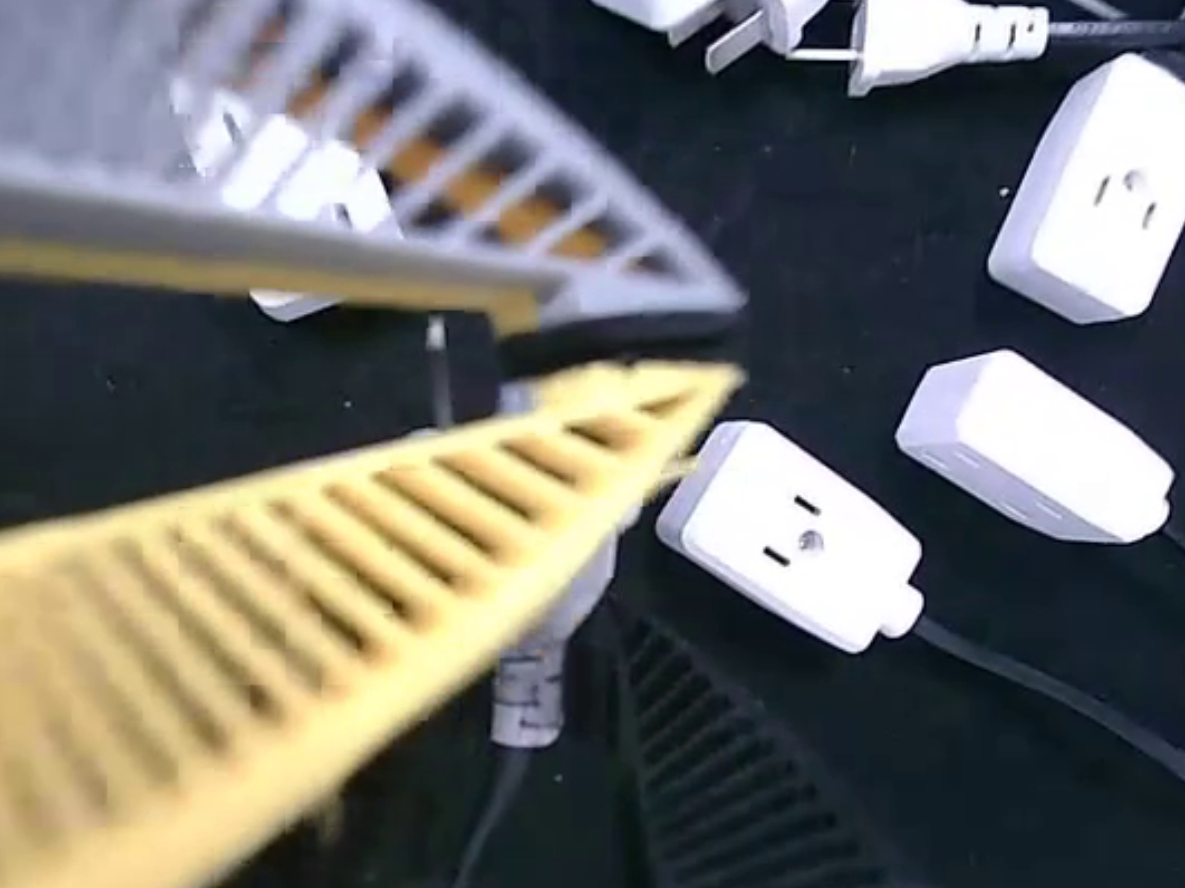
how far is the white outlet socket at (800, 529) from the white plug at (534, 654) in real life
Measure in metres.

About 0.095 m

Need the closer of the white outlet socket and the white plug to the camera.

The white plug

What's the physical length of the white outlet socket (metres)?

About 0.056 m

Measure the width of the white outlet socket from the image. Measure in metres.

About 0.029 m

